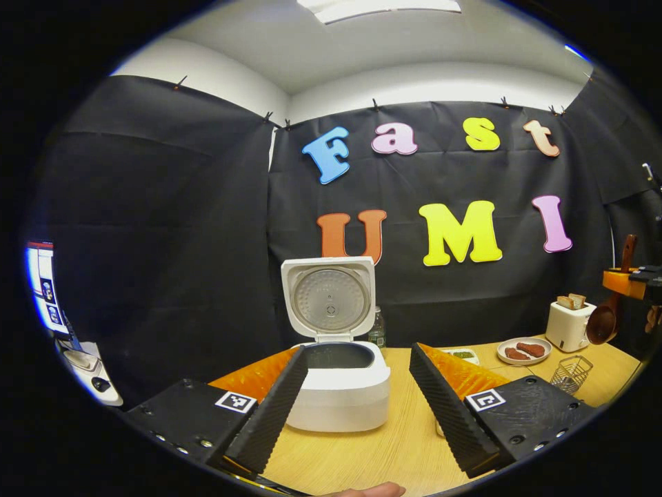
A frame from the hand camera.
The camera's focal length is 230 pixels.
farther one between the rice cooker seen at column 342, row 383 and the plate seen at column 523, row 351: The plate.
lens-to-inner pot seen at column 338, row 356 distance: 489 mm.
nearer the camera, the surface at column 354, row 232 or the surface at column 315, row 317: The surface at column 315, row 317.
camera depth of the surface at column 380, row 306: 894 mm.
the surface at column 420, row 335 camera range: 813 mm.
